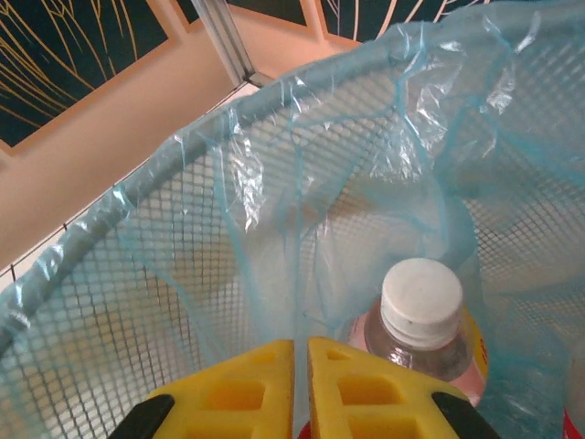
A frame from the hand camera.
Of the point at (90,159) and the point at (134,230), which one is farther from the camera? The point at (90,159)
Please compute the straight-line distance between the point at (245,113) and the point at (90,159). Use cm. 62.9 cm
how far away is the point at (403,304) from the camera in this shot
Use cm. 13.4 cm
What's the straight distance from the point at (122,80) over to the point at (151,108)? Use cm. 6.7 cm
